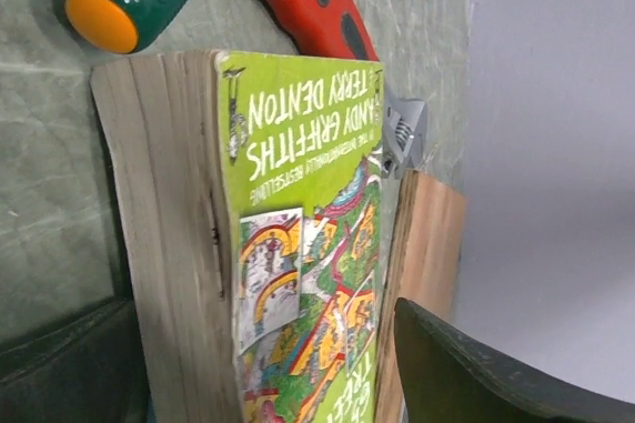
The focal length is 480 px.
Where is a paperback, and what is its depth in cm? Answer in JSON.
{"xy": [295, 237], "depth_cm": 15.6}
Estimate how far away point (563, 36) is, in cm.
47.1
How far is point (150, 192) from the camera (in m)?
0.123
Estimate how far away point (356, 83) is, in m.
0.184
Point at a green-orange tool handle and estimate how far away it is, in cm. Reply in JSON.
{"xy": [118, 3], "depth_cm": 10.3}
